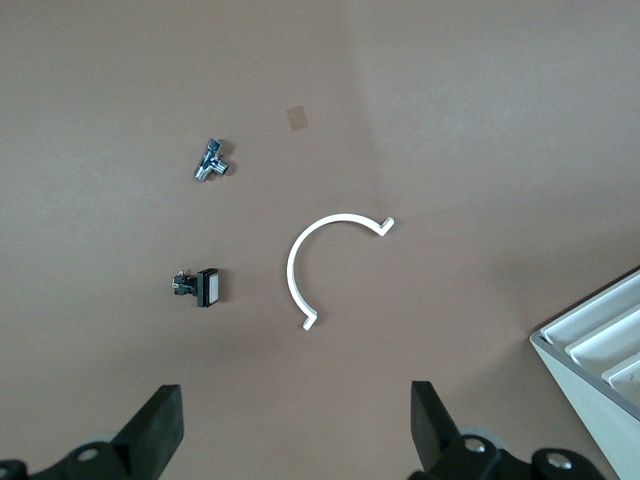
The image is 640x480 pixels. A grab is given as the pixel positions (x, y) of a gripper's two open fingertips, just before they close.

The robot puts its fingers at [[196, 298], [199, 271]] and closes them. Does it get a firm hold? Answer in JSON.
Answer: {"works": false, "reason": "finger_hits_object"}

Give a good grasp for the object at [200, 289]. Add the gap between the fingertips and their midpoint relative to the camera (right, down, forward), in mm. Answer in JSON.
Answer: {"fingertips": [[195, 257], [202, 314]], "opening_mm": 85, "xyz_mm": [-180, 61, 560]}

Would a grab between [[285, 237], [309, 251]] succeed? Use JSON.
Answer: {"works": true}

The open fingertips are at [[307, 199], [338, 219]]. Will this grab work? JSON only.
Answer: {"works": false, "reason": "finger_hits_object"}

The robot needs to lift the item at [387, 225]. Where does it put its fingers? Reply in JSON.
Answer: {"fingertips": [[294, 231], [310, 244]]}

